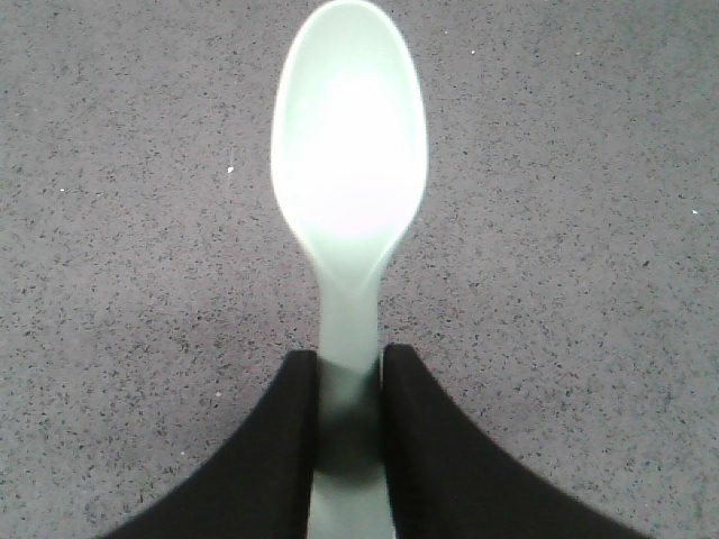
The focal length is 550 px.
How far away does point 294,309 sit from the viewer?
14.33 inches

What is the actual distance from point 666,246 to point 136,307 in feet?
1.22

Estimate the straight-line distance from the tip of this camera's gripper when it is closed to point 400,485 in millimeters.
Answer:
29

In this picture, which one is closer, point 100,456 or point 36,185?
point 100,456

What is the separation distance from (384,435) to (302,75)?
2.90 inches

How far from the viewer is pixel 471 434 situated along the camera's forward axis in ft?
0.28

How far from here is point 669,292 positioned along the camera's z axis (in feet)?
1.29

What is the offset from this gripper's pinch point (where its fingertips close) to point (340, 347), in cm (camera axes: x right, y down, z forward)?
(-0.2, -0.9, -0.7)

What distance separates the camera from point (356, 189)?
112mm

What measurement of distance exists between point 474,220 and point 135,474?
0.892 feet

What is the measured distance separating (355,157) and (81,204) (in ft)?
1.06

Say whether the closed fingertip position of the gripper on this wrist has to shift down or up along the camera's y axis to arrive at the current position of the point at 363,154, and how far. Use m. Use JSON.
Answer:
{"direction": "up", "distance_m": 0.048}

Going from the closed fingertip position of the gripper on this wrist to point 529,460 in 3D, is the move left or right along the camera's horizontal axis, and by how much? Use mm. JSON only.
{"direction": "right", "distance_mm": 111}

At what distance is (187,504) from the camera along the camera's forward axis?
6.5cm

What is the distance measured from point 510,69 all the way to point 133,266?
33.1 centimetres

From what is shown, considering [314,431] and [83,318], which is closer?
[314,431]

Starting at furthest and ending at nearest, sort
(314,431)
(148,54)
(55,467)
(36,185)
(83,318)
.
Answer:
(148,54) → (36,185) → (83,318) → (55,467) → (314,431)

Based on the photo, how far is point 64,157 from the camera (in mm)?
392

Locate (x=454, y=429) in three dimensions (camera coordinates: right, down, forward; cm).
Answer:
(1.6, 2.8, 8.5)

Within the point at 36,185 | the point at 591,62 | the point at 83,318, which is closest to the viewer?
the point at 83,318

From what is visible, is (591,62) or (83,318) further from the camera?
(591,62)

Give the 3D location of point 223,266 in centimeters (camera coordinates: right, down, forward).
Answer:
(-8.3, 1.4, 37.1)

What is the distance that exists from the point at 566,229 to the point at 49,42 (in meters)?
0.41

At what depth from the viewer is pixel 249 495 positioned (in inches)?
2.63

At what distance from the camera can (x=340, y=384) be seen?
4.41 inches

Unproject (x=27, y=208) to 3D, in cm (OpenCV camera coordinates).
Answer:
(-21.4, -2.5, 37.5)

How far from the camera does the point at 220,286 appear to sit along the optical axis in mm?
366
